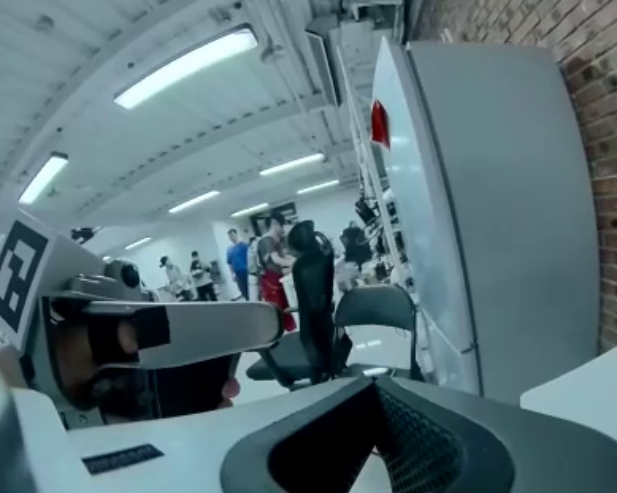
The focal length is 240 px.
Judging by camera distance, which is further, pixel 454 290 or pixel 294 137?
pixel 294 137

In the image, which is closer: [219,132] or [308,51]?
[308,51]

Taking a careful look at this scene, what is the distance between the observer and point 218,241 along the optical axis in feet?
13.323

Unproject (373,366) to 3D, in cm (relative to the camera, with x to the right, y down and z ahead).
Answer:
(28.0, 56.8, 101.1)

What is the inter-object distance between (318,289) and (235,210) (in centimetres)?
310.0

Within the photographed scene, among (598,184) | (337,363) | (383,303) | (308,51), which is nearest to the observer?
(598,184)

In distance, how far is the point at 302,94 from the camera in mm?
2758

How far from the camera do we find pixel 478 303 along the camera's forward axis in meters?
0.479

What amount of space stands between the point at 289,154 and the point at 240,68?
1564 mm

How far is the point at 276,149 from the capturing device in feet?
11.692

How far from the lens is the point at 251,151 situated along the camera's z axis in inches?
142.37

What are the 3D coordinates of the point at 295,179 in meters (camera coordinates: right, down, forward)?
(-0.212, -1.003, 3.647)

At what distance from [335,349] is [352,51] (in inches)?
88.30

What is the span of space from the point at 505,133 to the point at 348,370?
1.141 m

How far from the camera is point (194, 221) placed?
13.427 ft

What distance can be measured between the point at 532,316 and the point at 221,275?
4254 mm

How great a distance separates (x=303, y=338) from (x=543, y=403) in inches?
41.34

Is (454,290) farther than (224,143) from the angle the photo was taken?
No

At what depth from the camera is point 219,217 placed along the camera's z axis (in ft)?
13.126

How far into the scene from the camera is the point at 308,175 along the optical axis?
359.8 centimetres

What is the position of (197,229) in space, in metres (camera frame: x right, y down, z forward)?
(-1.877, -0.293, 4.092)

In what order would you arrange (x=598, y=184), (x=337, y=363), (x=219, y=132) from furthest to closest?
(x=219, y=132), (x=337, y=363), (x=598, y=184)

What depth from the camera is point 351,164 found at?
3.463 m
